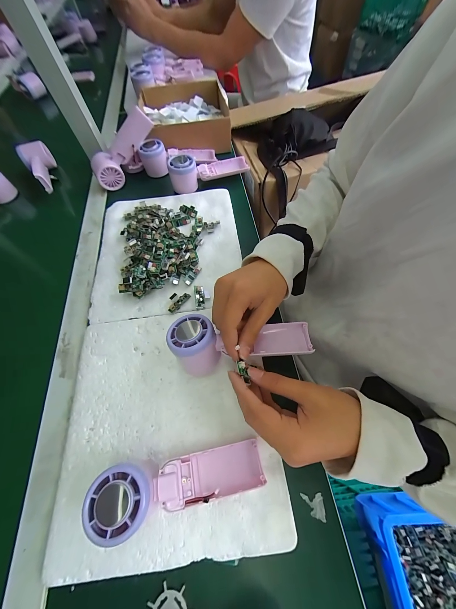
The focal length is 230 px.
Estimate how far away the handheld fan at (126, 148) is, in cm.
47.1
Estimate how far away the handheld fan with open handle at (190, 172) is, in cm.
47.3
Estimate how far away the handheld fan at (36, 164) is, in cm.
50.0
